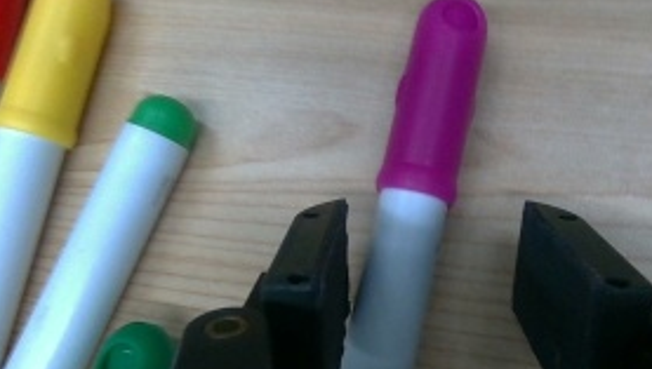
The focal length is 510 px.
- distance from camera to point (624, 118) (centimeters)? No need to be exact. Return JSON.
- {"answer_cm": 11}
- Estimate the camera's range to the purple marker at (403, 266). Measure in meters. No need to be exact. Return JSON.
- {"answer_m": 0.10}
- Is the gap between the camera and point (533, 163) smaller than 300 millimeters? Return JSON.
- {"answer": true}
